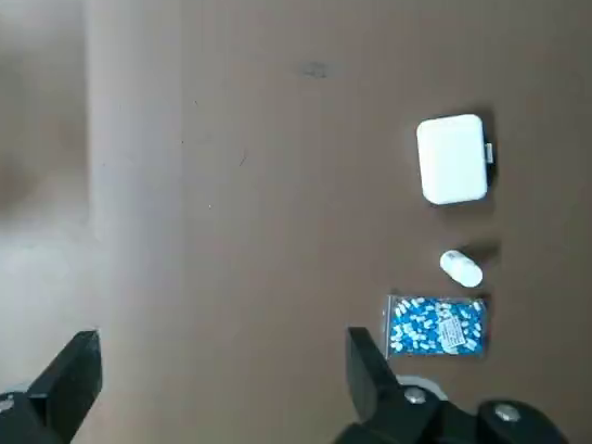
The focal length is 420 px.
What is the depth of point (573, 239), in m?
0.561
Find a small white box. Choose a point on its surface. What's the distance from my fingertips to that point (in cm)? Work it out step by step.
Where the fingertips would meet: at (226, 332), depth ≈ 15.6 cm
Small white box: at (449, 140), depth ≈ 51.5 cm
Forward = object depth - fingertip depth = 51.5 - 15.6 = 35.9 cm
Right of the fingertips ≈ 25.5 cm
Down from the fingertips ≈ -11.0 cm
Total distance = sqrt(forward^2 + right^2 + down^2) = sqrt(35.9^2 + 25.5^2 + (-11.0)^2) = 45.4 cm
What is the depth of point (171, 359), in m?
0.612
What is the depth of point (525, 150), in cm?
54.7
